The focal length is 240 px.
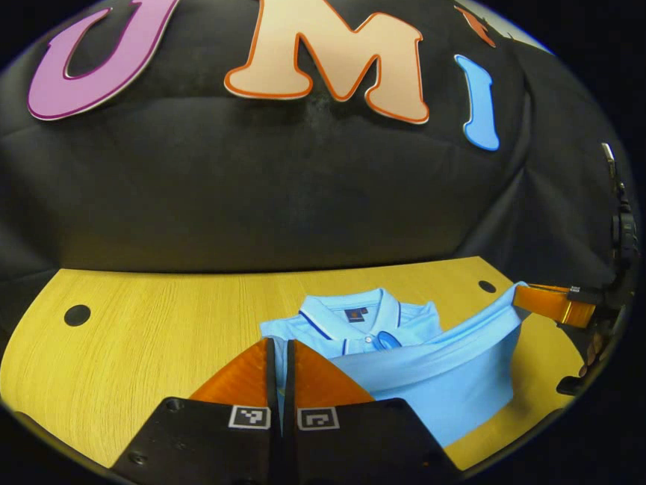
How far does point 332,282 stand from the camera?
0.41 meters

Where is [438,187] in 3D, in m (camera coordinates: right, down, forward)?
(0.231, -0.119, 0.421)

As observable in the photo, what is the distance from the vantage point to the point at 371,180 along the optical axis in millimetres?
362

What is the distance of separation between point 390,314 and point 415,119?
14.02 inches

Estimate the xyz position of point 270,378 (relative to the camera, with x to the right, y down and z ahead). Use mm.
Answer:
(-21, 70, 89)

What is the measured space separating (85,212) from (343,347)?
422 mm

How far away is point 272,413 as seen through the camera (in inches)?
2.47

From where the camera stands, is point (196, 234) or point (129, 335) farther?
point (196, 234)

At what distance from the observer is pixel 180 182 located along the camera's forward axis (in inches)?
10.18

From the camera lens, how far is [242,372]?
0.09m

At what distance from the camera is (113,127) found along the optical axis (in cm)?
17.3

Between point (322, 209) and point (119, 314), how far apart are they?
35.7 cm

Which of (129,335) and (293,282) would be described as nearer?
(129,335)

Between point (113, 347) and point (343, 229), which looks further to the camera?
point (343, 229)

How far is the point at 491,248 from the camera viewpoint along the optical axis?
2.150ft

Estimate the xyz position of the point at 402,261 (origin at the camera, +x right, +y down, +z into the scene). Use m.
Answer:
(0.175, 0.047, 0.505)

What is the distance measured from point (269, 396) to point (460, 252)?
0.66 metres

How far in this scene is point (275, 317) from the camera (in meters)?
0.31

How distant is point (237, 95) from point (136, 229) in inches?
9.90

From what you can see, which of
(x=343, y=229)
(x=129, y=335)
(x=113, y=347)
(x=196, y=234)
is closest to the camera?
(x=113, y=347)

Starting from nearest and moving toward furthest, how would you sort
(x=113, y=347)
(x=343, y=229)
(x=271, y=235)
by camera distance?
(x=113, y=347), (x=271, y=235), (x=343, y=229)

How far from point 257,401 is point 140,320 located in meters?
0.28

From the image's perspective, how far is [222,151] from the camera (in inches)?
10.18
